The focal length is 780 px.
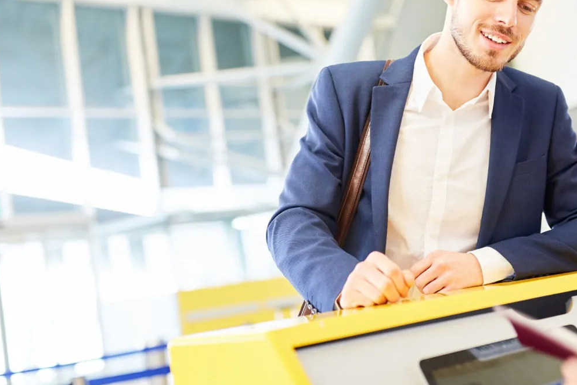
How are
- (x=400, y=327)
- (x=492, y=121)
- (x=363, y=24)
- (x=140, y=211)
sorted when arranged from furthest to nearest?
(x=140, y=211) → (x=363, y=24) → (x=492, y=121) → (x=400, y=327)

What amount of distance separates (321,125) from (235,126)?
1180cm

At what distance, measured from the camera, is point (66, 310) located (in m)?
11.5

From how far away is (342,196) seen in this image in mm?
1937

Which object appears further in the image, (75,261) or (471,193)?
(75,261)

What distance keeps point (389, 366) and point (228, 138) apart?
12.4 meters

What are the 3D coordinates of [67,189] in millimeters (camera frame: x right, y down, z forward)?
(-3257, -57, 11616)

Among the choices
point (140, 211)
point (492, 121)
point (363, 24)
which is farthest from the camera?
point (140, 211)

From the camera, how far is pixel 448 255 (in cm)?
159

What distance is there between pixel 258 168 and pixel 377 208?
35.7ft

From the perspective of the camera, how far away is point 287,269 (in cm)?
178

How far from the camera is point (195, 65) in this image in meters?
13.4

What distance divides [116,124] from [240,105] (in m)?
2.34

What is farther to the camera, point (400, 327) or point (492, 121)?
point (492, 121)

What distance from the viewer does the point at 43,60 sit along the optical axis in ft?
38.8

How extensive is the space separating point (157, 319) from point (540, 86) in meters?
10.8

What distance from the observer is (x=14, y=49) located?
11495 millimetres

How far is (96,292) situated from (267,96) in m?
4.55

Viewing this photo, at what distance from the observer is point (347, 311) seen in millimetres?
1297

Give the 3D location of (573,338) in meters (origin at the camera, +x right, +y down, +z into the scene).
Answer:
(0.28, 0.14, 0.77)

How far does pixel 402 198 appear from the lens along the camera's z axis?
1923 mm

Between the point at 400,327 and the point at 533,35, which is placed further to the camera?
the point at 533,35

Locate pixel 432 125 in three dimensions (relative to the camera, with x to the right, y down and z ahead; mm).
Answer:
(360, -169, 1935)
